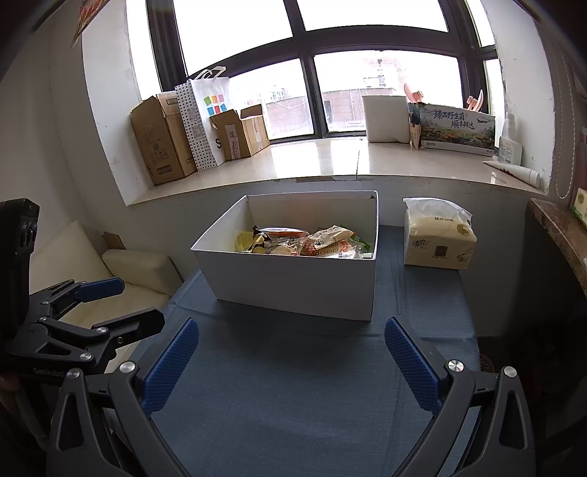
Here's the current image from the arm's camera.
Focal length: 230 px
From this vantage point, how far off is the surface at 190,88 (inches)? Approx. 24.8 in
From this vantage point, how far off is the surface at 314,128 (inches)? Approx. 35.7 in
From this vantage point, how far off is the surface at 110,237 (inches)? Approx. 39.6 in
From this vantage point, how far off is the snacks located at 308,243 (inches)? Approx. 13.9 in
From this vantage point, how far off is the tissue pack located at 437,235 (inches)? Approx. 12.8 in
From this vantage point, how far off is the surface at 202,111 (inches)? Approx. 27.9 in
